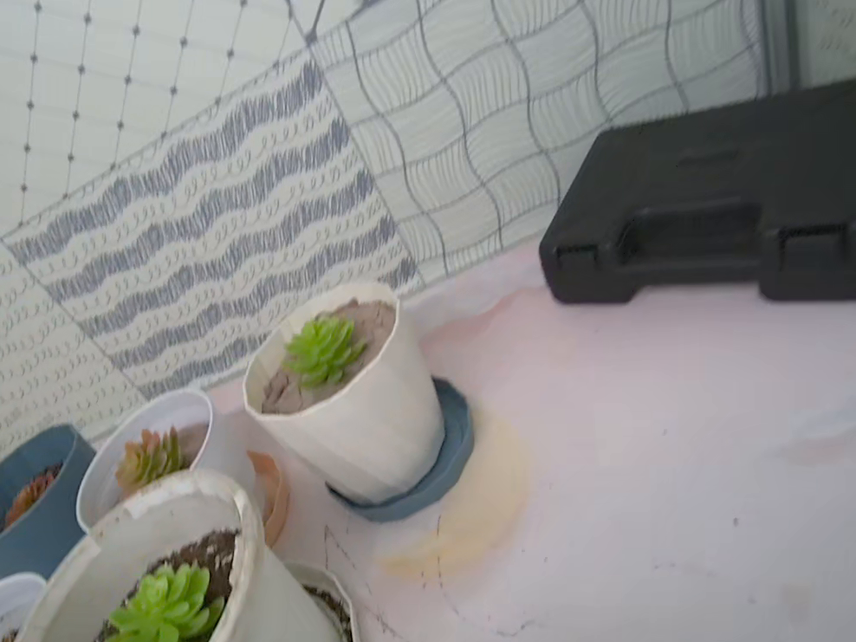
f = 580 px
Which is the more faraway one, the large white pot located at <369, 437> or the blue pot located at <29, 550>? The blue pot.
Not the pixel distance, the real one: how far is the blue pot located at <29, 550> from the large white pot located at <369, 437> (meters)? 0.313 meters.
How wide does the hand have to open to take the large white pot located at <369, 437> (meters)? 0.116 meters.
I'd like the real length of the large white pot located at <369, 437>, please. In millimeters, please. 167 millimeters.
